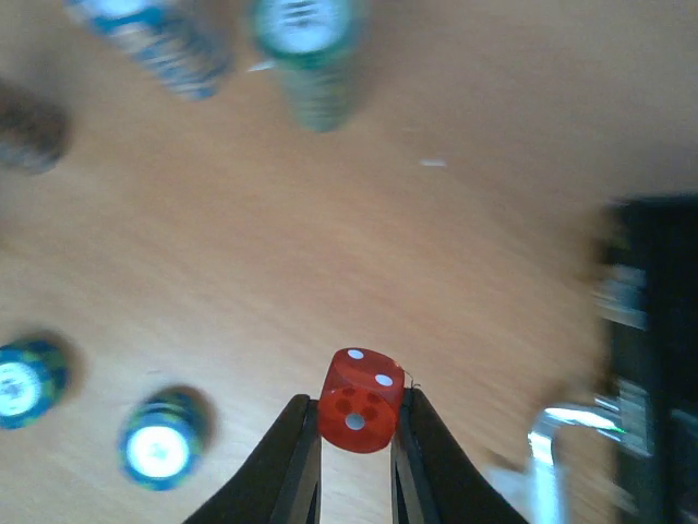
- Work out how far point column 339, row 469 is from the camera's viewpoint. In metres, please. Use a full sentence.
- The range from the camera to point column 339, row 469 is 0.223 m.
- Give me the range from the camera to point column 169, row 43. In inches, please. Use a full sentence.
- Point column 169, row 43 lies at roughly 6.6 in from the camera.
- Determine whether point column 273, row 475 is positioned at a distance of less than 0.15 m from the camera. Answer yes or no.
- yes
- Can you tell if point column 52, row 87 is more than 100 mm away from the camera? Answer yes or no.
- yes
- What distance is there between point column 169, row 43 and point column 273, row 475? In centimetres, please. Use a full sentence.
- The 3D distance between point column 169, row 43 and point column 273, row 475 comes to 17.0 cm.
